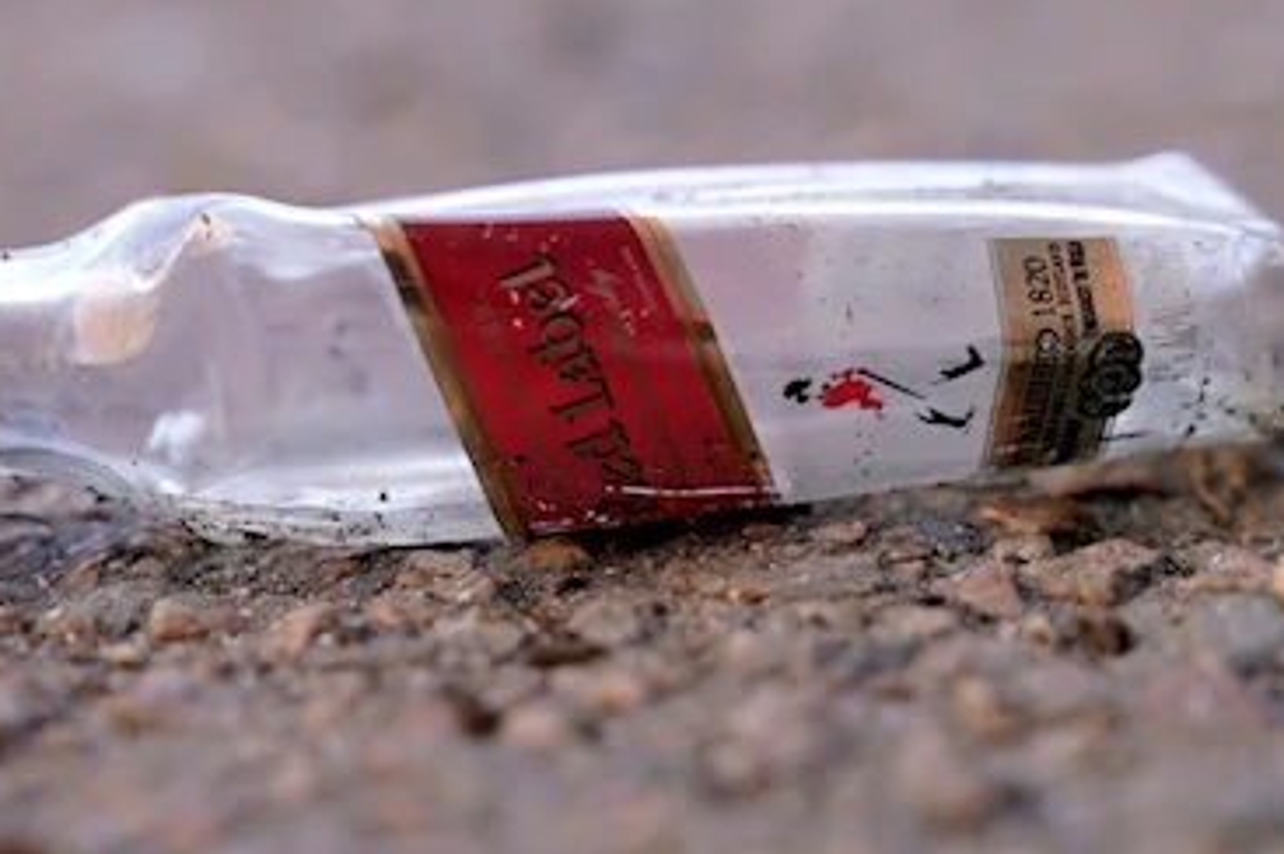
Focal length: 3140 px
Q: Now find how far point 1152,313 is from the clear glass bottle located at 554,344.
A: 4.7 centimetres
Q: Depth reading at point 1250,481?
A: 25.9 centimetres
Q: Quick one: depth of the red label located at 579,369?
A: 23.0 centimetres
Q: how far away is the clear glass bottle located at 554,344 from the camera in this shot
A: 23.0 centimetres
